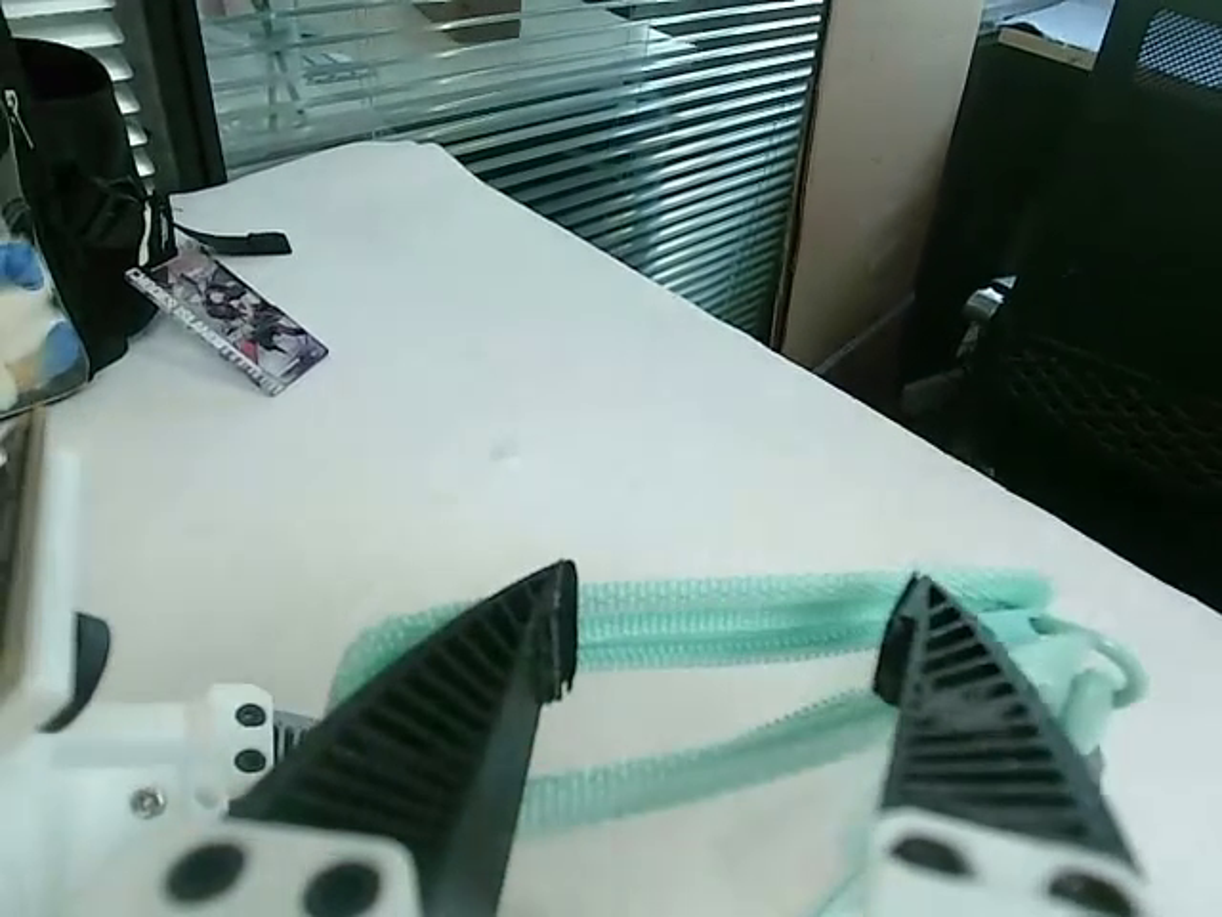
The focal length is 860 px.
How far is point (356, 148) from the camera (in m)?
0.69
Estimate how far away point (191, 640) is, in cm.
34.7
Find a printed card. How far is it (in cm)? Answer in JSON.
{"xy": [230, 323], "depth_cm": 46.8}
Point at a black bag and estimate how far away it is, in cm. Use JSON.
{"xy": [75, 172], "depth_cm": 42.6}
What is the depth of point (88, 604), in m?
0.35
